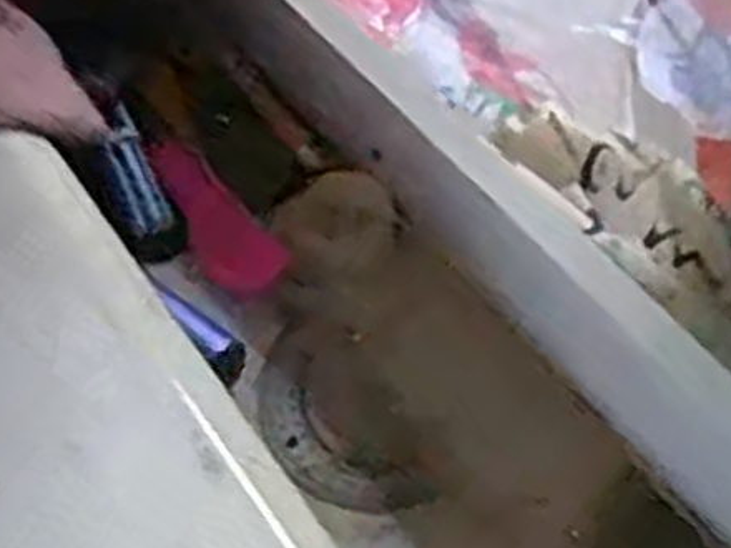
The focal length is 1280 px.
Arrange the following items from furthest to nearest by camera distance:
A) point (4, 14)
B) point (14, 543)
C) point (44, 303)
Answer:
point (4, 14), point (44, 303), point (14, 543)

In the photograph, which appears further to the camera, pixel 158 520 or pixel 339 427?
pixel 339 427

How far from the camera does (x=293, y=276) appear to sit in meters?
0.53

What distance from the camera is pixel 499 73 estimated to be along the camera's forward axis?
1.07m

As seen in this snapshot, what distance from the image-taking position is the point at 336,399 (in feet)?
1.67

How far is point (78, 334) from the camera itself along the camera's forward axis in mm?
415

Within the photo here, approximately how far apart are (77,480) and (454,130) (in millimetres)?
731

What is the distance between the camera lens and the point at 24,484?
1.278 feet

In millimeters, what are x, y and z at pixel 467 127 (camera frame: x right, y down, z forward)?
(86, -123, 1086)

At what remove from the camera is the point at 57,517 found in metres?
0.38

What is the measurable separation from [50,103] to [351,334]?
0.474 feet

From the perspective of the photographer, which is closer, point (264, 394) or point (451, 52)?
point (264, 394)

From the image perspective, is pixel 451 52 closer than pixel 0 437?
No

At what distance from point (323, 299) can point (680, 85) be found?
29.48 inches

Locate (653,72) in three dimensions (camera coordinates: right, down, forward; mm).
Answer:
(265, -185, 1185)

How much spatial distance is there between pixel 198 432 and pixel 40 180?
0.12 m

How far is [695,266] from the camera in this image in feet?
2.46

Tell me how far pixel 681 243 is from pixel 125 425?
0.45 m

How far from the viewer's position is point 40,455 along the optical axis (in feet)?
1.29

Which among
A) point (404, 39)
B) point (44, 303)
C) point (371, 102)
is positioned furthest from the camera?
point (404, 39)

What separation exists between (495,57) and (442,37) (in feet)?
0.16

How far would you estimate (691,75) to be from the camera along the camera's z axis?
46.55 inches

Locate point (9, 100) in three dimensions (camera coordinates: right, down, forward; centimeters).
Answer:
(-12.9, -6.2, 47.8)
